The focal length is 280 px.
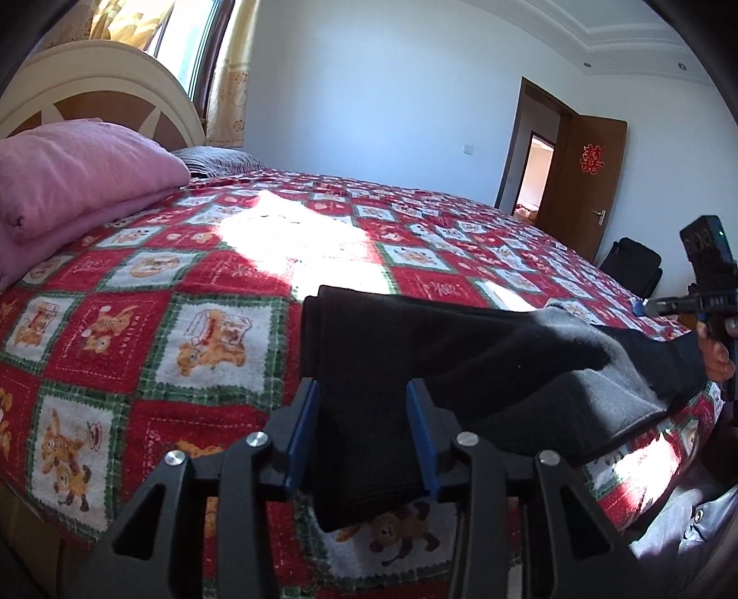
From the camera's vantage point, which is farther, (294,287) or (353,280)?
(353,280)

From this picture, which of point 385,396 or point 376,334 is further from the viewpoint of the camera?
point 376,334

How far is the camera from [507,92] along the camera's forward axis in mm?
1778

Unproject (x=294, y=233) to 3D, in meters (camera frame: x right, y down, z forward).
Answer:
(-0.086, -0.106, 0.352)

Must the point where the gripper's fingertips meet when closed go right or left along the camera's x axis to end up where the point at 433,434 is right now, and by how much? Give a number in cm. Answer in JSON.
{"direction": "right", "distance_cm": 2.3}

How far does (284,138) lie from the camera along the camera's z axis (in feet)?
6.228

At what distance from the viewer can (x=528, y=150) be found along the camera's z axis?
3455 millimetres

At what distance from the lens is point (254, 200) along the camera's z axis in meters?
0.512

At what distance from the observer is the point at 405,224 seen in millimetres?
548

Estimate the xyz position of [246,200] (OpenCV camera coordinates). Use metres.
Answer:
(-0.230, -0.230, 0.504)

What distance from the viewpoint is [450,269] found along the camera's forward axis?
33.6cm

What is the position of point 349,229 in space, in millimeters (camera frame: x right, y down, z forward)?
(-17, -129, 416)

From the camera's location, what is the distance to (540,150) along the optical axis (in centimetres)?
345.0

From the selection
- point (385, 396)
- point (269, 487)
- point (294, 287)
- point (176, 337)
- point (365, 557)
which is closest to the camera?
point (269, 487)

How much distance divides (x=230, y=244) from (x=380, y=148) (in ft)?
7.295

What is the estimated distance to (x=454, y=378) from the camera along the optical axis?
15.4cm

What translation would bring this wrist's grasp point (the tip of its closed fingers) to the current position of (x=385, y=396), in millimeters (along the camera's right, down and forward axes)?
(13, 6, 6)

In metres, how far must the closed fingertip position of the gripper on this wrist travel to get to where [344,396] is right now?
0.009

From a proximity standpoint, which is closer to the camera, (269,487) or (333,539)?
(269,487)

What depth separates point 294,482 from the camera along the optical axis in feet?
0.217

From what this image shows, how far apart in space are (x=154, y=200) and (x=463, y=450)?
2.103 ft

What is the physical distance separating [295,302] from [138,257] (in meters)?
0.191

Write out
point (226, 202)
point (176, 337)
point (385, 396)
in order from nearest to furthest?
1. point (385, 396)
2. point (176, 337)
3. point (226, 202)

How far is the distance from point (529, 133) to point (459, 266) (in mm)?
4871

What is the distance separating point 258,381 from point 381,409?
68 millimetres

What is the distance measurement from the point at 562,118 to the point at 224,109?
3.386 m

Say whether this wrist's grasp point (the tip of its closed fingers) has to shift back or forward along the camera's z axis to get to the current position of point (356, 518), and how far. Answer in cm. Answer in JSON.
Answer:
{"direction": "back", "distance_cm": 3.8}
